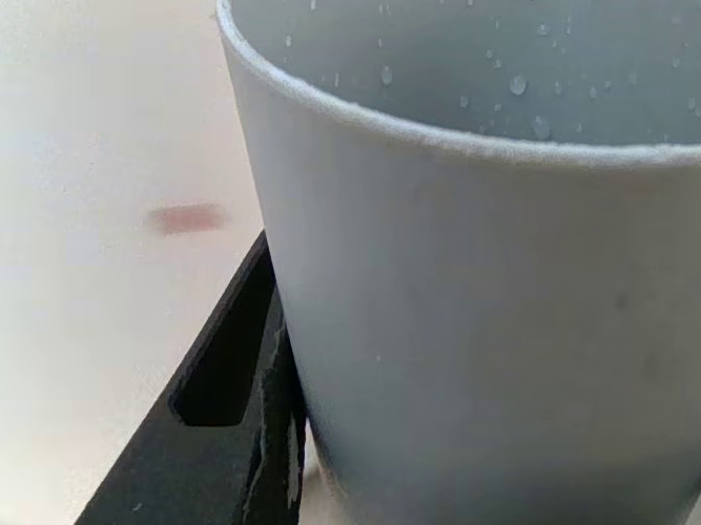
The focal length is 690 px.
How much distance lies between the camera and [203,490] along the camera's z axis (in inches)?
2.92

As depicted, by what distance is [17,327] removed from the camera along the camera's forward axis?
19.8 centimetres

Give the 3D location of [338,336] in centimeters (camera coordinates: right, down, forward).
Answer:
(-0.1, 0.8, 7.6)

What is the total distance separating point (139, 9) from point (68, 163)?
4.0 cm

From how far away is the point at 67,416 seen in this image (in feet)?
0.723

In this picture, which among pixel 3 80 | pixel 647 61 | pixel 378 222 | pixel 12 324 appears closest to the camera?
pixel 378 222

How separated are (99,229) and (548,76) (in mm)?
116

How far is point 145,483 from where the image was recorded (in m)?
0.077

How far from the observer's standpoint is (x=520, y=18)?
11.5 cm

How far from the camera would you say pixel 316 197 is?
2.57 inches

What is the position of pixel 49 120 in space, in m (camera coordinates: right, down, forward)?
(-0.065, -0.031, 0.159)

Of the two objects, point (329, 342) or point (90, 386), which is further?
point (90, 386)

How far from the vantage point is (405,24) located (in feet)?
0.366

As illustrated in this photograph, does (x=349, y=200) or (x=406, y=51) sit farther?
(x=406, y=51)

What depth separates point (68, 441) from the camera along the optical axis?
8.94 inches

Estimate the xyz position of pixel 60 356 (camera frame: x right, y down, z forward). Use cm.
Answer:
(-8.0, 2.6, 20.5)

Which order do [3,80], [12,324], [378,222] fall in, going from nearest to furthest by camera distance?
[378,222] → [3,80] → [12,324]

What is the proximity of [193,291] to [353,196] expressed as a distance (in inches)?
5.65

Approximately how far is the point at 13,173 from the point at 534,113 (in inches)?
4.67

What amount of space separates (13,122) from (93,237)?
3.3 centimetres

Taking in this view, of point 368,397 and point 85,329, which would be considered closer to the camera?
point 368,397

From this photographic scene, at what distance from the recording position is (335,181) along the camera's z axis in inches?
2.43
